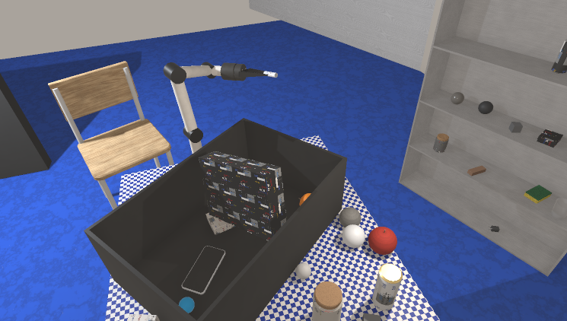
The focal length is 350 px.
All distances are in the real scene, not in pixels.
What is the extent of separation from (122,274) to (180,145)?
1.996 m

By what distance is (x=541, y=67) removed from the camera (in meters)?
1.523

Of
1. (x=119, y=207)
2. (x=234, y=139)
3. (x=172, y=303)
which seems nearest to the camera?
(x=172, y=303)

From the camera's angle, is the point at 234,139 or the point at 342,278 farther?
the point at 234,139

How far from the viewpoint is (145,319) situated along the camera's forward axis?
0.764 meters

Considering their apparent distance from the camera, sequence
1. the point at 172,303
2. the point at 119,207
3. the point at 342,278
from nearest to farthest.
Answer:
the point at 172,303
the point at 119,207
the point at 342,278

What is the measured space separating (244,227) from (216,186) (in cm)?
14.5

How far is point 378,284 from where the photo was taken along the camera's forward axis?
84.4 cm

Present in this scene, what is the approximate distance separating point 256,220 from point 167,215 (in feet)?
0.987

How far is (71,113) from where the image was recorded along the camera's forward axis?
6.289 ft

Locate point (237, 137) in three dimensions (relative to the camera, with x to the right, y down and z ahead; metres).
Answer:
(-0.161, -0.080, 1.200)

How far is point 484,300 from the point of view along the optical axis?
1.711 meters

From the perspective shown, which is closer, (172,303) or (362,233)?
(172,303)

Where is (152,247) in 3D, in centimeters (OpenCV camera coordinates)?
(-39.9, 26.5, 104.4)

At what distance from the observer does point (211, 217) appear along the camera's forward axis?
3.621 feet

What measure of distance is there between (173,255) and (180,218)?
0.121m

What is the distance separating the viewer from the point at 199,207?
116.1 cm

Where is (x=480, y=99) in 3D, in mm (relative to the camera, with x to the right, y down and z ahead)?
(1046, -326, 1877)

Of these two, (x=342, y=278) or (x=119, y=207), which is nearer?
(x=119, y=207)

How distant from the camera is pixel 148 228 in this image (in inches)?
39.45

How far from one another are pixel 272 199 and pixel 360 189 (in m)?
1.521

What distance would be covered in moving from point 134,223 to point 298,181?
53.7cm

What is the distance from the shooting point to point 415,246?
6.434ft
